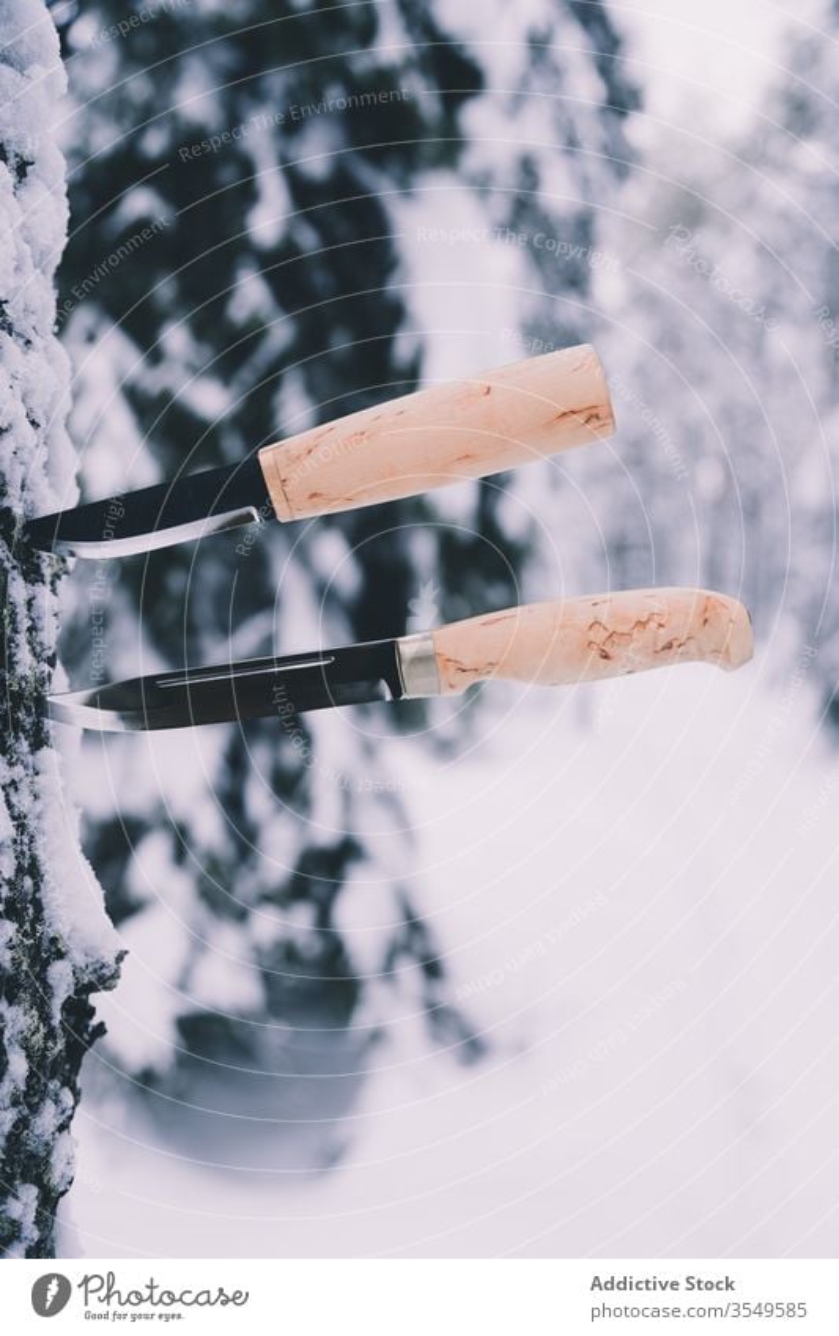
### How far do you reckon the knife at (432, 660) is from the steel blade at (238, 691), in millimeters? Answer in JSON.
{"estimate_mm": 64}

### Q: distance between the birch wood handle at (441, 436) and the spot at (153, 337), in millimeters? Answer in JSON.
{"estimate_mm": 118}

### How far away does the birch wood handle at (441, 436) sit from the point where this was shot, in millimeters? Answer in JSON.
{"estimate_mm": 498}

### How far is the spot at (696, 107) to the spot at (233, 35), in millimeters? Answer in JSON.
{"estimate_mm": 157}

